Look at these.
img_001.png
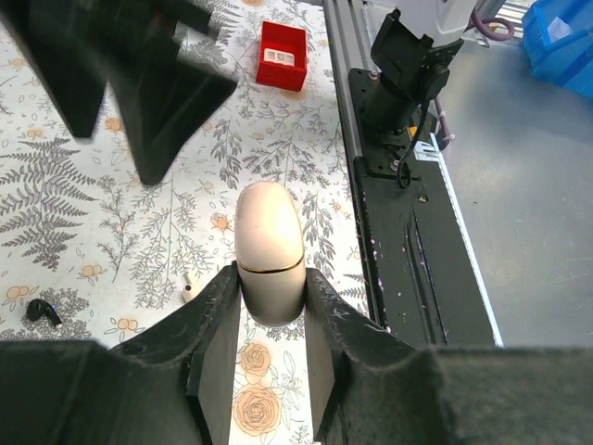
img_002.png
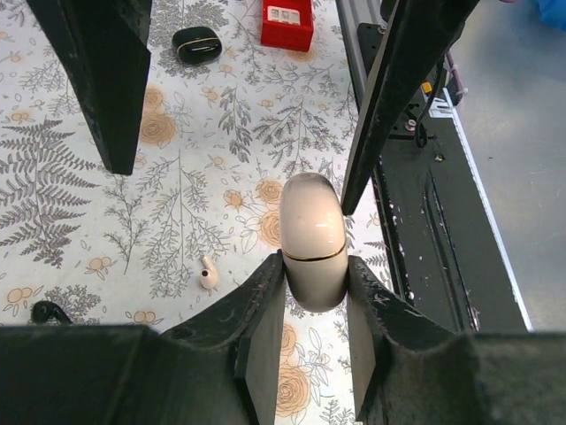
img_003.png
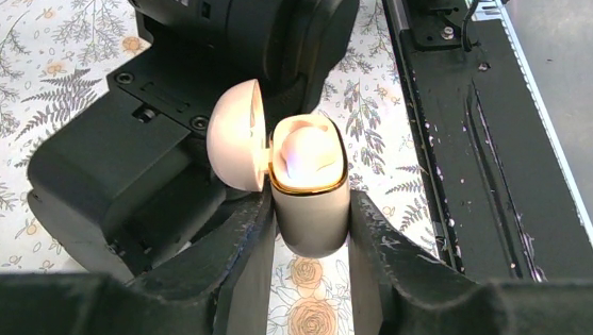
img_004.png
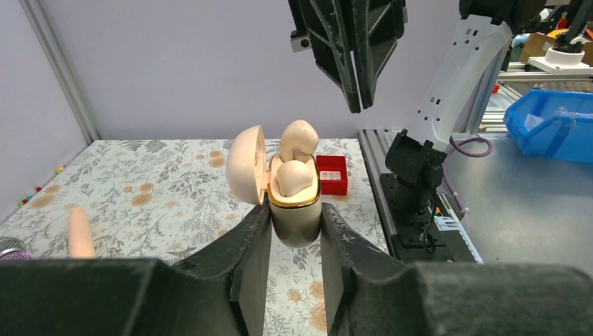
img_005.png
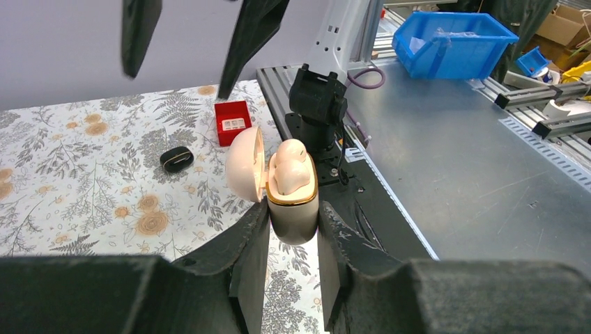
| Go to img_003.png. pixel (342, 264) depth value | 9 cm. |
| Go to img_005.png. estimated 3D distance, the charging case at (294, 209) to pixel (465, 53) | 78 cm. |
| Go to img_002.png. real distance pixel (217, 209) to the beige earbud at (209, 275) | 7 cm. |
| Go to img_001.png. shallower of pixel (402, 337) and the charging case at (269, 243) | The charging case at (269, 243). |
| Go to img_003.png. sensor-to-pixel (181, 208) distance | 18 cm. |
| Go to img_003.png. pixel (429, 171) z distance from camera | 44 cm. |
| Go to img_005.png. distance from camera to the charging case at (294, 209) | 12 cm. |
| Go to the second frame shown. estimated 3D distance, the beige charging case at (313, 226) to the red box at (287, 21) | 46 cm. |
